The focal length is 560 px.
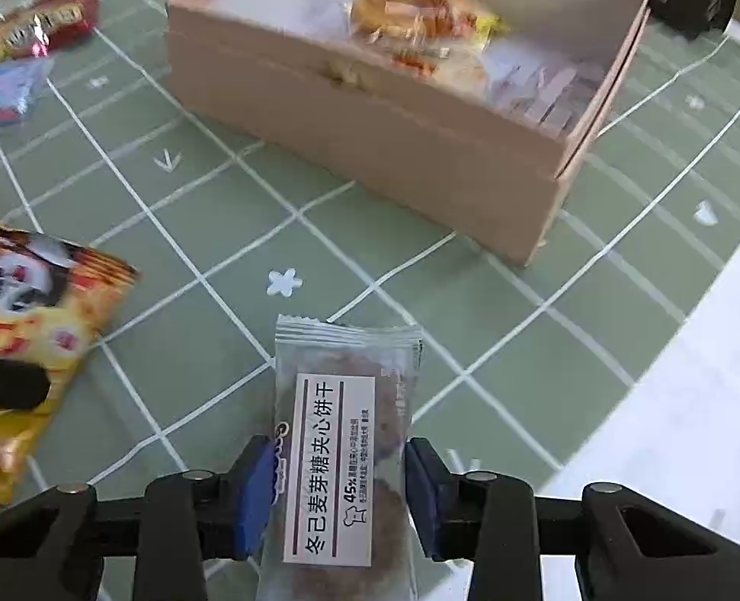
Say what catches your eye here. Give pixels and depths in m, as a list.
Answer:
- biscuit packet [341, 458]: 0.133 m

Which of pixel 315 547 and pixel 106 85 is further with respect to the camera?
pixel 106 85

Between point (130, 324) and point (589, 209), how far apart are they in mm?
212

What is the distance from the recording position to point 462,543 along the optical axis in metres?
0.093

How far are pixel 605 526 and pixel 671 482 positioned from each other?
0.445 feet

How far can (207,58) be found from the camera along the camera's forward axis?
24.6 cm

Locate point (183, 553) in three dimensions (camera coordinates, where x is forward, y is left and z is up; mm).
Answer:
(67, 25, -34)

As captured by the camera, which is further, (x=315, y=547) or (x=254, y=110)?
(x=254, y=110)

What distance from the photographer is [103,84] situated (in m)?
0.303

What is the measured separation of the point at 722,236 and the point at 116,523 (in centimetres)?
29.2

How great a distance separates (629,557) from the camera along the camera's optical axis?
65 mm

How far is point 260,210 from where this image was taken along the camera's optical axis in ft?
0.811

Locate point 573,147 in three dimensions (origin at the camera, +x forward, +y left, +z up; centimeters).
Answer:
(19.5, -7.5, 5.6)

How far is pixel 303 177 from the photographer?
0.847 ft

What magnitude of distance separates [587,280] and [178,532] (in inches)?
8.04

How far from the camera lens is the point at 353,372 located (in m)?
0.146

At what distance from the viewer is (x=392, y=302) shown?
22.2 centimetres

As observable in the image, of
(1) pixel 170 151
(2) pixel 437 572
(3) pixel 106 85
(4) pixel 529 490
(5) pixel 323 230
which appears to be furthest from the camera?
(3) pixel 106 85
